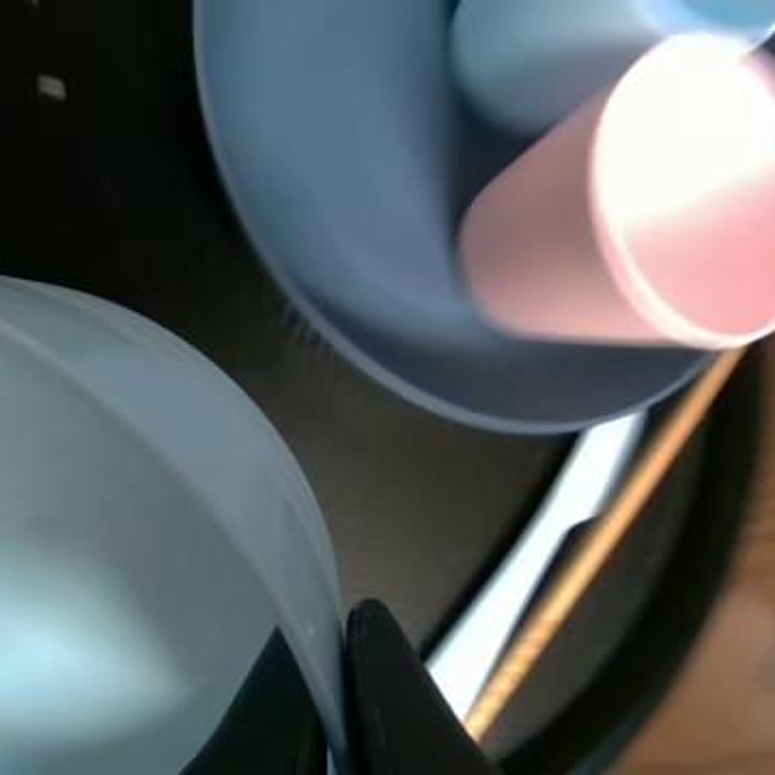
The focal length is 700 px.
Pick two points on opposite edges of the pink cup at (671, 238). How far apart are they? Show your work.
Actual size ≈ 7.2 cm
Endpoints: (574, 117), (754, 340)
Apparent size = √((754 - 574)² + (340 - 117)²) = 287 px
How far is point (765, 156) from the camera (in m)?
0.186
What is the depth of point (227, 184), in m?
0.170
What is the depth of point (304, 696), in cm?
6.7
